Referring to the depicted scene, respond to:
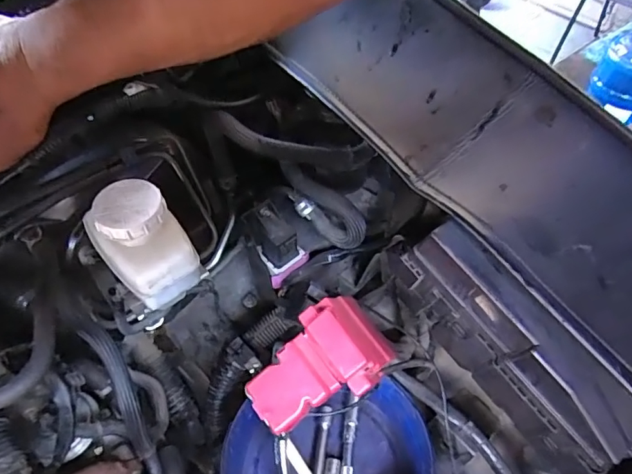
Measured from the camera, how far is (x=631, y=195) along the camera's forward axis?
0.392 metres

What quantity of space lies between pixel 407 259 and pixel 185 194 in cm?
24.8

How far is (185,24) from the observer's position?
12.35 inches

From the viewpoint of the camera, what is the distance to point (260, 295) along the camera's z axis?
66.2cm

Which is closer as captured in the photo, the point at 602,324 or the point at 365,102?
the point at 602,324

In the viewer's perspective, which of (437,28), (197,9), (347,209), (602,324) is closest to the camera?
(197,9)

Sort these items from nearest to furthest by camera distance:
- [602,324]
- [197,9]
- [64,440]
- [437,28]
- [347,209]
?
1. [197,9]
2. [602,324]
3. [64,440]
4. [437,28]
5. [347,209]

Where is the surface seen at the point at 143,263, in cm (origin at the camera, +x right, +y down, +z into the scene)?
(-14.0, 2.1, 39.1)

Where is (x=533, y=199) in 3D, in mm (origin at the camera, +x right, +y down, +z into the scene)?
(179, -31, 397)

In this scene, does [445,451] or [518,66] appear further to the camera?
[445,451]

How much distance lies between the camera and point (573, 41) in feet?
7.706

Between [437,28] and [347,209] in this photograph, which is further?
[347,209]

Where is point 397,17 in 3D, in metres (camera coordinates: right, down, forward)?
(0.081, -0.218, 0.478)

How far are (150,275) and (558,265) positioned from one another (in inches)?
12.63

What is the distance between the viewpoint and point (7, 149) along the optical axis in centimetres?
33.2

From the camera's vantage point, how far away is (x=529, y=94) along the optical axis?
16.92 inches

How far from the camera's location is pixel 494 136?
16.72 inches

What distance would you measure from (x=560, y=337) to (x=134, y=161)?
16.16 inches

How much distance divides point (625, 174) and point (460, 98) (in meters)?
0.151

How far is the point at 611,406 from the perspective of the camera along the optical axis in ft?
1.172

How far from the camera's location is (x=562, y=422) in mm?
366

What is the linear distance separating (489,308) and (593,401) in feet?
0.312

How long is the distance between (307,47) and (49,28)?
23.5 cm
